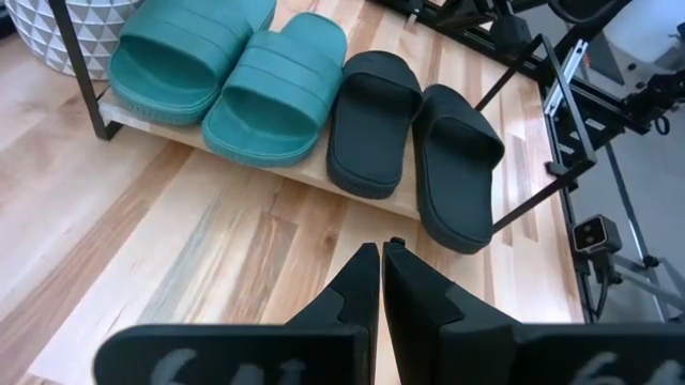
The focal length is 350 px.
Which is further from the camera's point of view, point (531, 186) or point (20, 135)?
point (531, 186)

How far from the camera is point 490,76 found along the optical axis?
0.693m

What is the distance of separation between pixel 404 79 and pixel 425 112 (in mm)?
53

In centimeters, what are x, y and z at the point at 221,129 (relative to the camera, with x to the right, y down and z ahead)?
(-11.2, -5.9, 30.8)

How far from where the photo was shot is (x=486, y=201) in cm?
36.8

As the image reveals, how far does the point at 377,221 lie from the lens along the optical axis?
39.8cm

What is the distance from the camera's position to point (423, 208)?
13.76 inches

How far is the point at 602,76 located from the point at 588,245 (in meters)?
3.754

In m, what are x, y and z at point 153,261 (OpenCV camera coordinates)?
(-0.165, 0.056, 0.295)

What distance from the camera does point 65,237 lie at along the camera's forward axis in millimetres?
282

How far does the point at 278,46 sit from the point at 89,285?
0.263 m

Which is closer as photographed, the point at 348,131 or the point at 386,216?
the point at 348,131

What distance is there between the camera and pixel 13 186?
290mm

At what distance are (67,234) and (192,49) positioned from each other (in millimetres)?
189

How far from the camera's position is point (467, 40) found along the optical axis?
725 mm

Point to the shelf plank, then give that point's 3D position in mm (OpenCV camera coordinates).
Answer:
(161, 131), at (-172, -60, 320)

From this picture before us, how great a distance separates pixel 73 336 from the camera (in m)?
0.252

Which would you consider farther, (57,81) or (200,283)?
(57,81)
